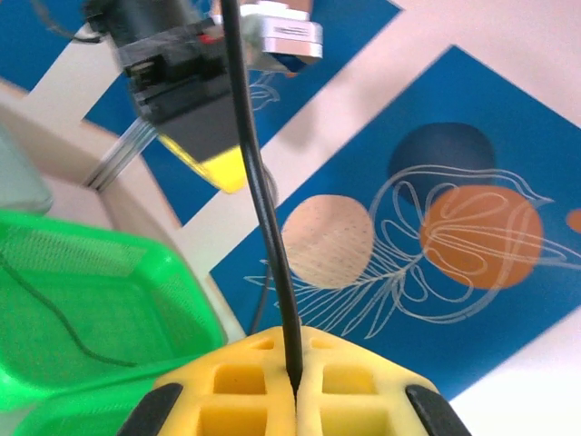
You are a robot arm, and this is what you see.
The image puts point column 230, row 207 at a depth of 72.9 cm.
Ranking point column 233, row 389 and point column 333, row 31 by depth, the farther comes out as point column 333, row 31.
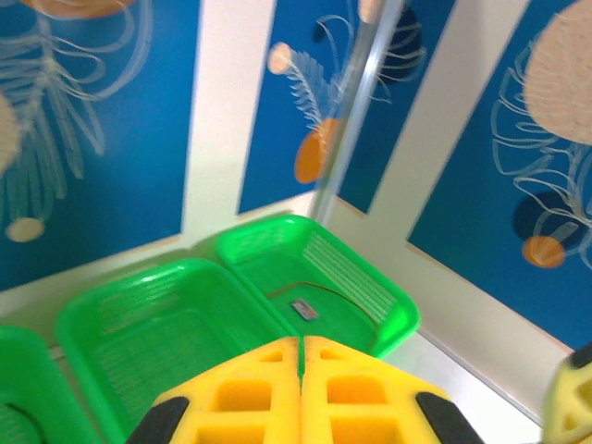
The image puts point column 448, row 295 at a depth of 78.6 cm.
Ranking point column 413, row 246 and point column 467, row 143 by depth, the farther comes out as point column 413, row 246.
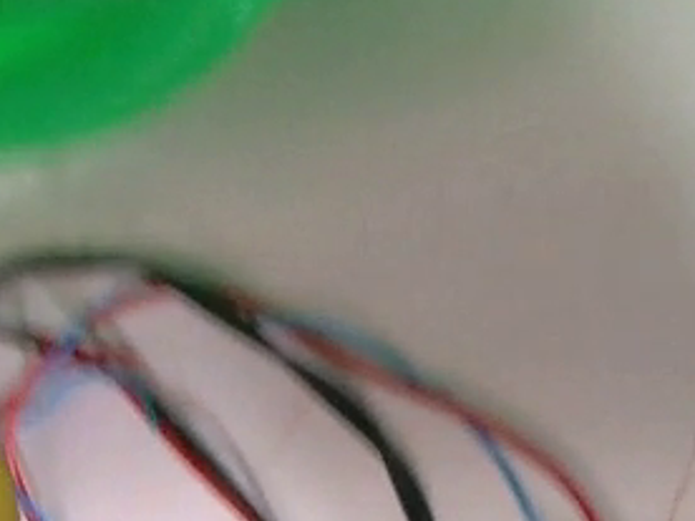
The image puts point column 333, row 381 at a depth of 27.7 cm.
